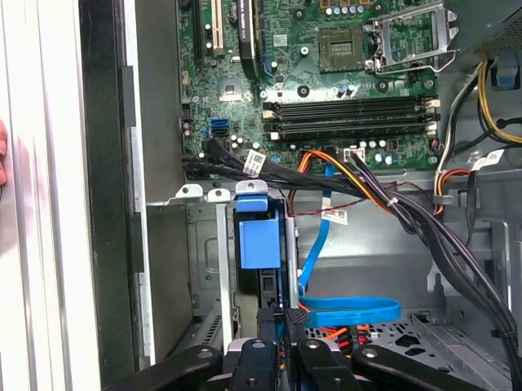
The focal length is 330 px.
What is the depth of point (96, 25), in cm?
16.3
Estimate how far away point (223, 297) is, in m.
0.180
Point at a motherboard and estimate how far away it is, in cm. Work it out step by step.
Location: (283, 81)
Endpoints: (182, 85), (435, 85)
Apparent span = 435 - 182 = 253 px
Real span ~ 24.3 cm
Depth = focal length * real span / apparent span = 330 * 24.3 / 253 = 31.7 cm
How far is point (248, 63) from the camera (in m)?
0.258
